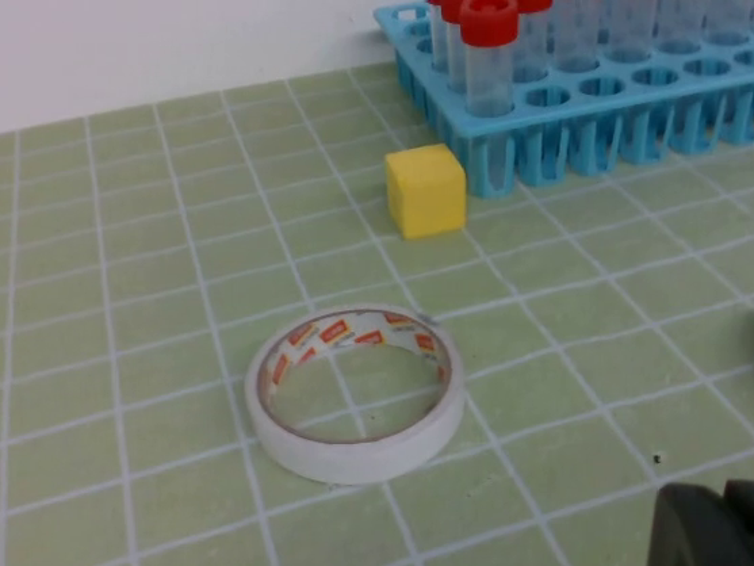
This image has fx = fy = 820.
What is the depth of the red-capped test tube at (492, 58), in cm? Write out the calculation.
Physical size ~ 2.4 cm
Endpoints: (466, 58), (512, 58)
Apparent size = 512 - 466 = 46 px
Depth = focal length * physical size / apparent size = 820 * 2.4 / 46 = 42.8 cm
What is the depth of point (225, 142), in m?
0.55
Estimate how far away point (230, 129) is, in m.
0.56
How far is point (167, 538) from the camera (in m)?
0.30
